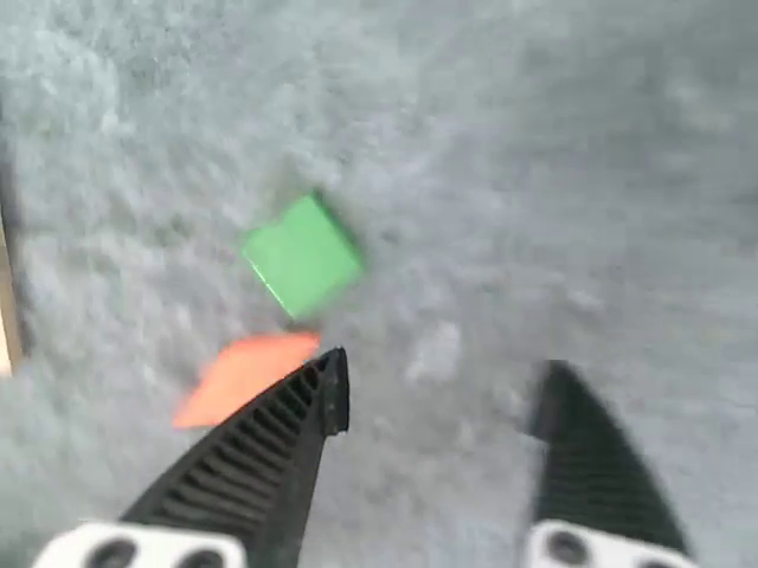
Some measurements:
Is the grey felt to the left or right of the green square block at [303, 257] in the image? Right
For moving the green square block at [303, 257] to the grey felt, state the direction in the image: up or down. Up
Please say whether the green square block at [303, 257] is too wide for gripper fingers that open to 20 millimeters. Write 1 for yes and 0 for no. 1
